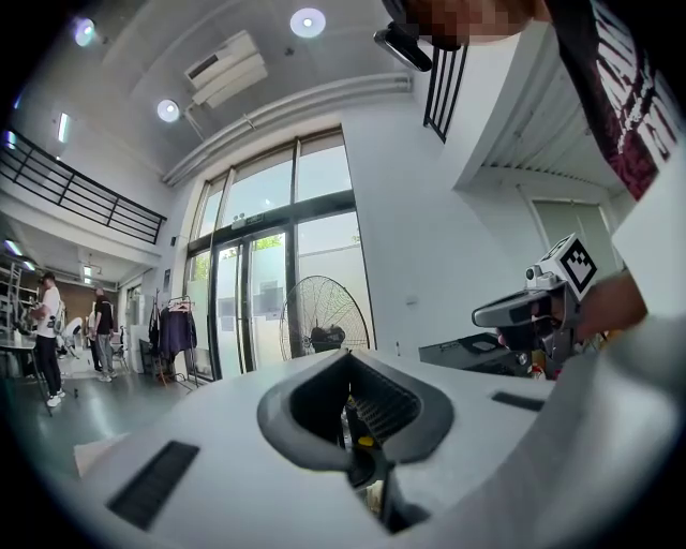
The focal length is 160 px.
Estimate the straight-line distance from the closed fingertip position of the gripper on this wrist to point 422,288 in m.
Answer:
1.496

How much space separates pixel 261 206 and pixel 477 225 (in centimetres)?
303.7

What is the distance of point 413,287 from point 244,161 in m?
4.048

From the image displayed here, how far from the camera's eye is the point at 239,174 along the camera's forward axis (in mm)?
2806

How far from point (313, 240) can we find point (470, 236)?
6.059ft

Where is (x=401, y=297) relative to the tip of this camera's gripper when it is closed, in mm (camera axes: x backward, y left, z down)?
(-1331, -511, 198)

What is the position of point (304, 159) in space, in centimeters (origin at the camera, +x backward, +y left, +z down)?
(-245.6, 70.7, -194.7)

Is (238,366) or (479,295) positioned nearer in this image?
(479,295)

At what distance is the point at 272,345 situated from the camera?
6.196 feet

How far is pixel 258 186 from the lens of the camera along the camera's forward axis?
2550 mm

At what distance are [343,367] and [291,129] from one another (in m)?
3.655

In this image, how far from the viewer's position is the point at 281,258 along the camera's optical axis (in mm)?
2111

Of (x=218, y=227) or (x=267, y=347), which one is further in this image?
(x=218, y=227)

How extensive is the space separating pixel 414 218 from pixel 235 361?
3030mm

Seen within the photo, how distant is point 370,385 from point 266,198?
9.749 ft

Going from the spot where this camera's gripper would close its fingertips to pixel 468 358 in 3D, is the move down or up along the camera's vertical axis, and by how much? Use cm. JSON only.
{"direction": "down", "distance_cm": 42.9}

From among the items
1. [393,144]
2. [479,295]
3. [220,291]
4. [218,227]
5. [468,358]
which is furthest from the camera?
[218,227]

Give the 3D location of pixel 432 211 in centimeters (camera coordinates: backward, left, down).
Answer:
(-153.5, -92.0, -62.2)

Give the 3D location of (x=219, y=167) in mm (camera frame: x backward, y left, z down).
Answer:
(-2741, 2865, -2336)

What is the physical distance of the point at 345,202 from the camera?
6.645 ft

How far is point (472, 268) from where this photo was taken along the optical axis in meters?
1.356

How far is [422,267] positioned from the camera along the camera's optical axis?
4.770ft

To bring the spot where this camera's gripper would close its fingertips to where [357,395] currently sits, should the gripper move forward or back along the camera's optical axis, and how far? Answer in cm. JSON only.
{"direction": "back", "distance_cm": 1.9}

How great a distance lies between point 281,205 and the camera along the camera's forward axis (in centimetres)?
229.7

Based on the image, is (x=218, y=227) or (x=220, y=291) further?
(x=218, y=227)

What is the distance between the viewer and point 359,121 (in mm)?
2008

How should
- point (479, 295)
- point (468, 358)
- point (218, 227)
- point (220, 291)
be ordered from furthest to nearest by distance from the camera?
1. point (218, 227)
2. point (220, 291)
3. point (479, 295)
4. point (468, 358)
